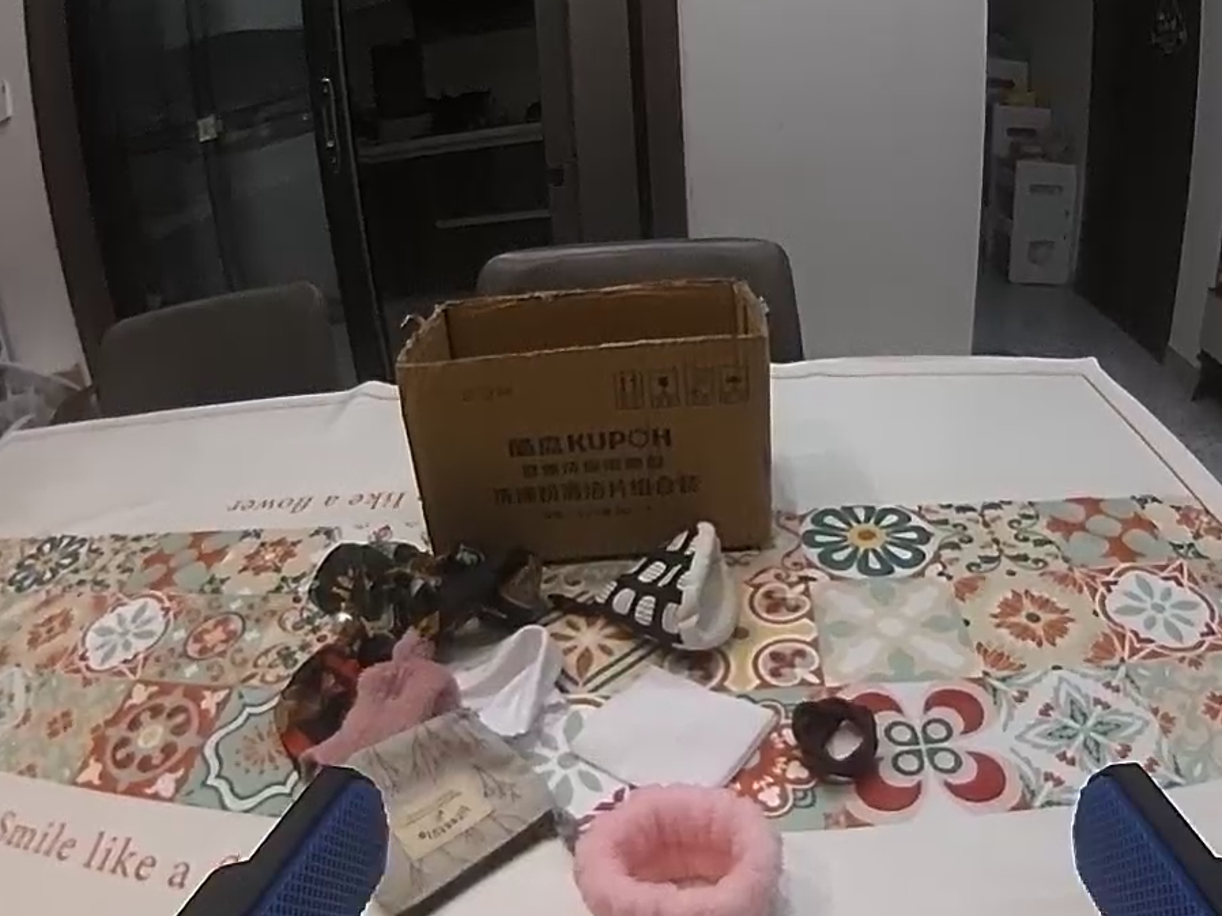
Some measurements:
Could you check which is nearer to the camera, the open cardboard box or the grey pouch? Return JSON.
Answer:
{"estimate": "grey pouch"}
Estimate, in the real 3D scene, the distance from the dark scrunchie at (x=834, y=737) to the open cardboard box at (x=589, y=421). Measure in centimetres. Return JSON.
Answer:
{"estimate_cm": 23.7}
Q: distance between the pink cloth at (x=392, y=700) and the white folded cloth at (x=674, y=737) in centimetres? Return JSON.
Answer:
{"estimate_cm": 14.7}
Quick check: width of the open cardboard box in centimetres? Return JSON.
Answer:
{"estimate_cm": 22.9}
